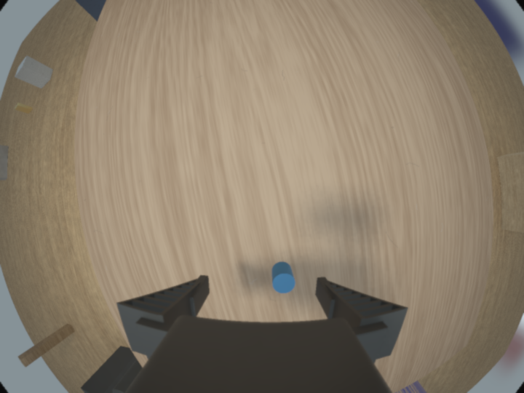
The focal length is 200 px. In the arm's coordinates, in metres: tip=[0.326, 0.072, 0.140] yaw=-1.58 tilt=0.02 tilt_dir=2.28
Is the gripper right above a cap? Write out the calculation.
Cap: at (282, 277)
Where the gripper would land: (264, 259)
Offset right in the image ≈ 0.016 m
Offset up in the image ≈ -0.006 m
Image right, in the arm's axes = (cos(yaw), sin(yaw)) = (cos(-1.58), sin(-1.58)) = (-0.009, -1.000)
Image up, in the arm's axes = (-sin(yaw), cos(yaw)) = (1.000, -0.009)
Move = offset right × image right + offset up × image up = 0.016 × (-0.009, -1.000) + (-0.006) × (1.000, -0.009) = (-0.006, -0.016) m
Target = tip + move = (0.326, 0.072) + (-0.006, -0.016) = (0.320, 0.056) m
Distance to move = √((-0.006)² + (-0.016)²) = 0.017 m
Lined up (within 0.02 m)? 0.017 < 0.02, so yes
